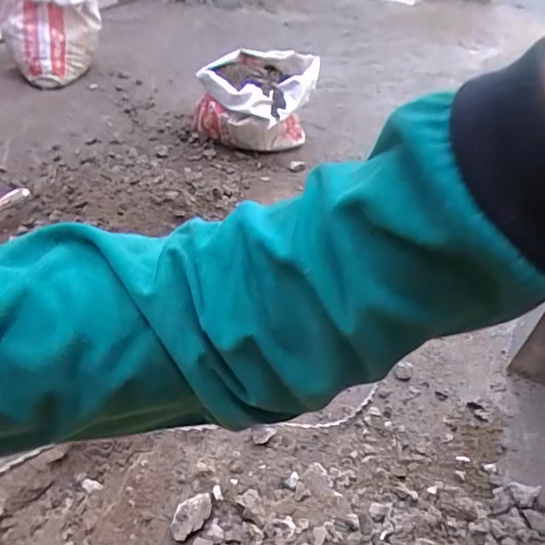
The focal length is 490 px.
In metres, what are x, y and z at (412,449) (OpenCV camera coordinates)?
(0.247, 0.313, 0.862)

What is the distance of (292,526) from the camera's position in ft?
2.290

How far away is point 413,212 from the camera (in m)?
0.140

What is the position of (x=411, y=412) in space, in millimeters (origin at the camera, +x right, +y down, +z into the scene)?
(262, 265, 918)

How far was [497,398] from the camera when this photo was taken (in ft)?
3.113

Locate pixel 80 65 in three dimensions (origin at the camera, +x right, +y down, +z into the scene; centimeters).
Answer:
(-76.1, -82.0, 192.6)

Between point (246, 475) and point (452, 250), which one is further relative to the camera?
point (246, 475)

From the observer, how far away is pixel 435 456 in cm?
85.3

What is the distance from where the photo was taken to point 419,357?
100.9cm

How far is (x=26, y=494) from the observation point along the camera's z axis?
775 mm

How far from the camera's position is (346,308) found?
16.8 centimetres

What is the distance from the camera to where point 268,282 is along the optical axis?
0.622ft

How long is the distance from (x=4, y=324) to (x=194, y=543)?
65.2cm

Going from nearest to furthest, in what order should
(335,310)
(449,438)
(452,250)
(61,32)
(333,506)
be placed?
1. (452,250)
2. (335,310)
3. (333,506)
4. (449,438)
5. (61,32)

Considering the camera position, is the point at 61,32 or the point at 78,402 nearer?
the point at 78,402

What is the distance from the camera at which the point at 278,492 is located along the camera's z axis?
2.501 feet

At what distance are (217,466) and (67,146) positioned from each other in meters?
1.175

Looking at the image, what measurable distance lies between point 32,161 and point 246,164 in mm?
651

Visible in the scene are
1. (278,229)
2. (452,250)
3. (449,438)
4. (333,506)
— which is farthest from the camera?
(449,438)

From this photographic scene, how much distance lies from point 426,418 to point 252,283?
81.9 centimetres

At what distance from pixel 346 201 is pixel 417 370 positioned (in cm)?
89.0

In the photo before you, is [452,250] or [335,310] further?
[335,310]

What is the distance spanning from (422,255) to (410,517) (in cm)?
73.6
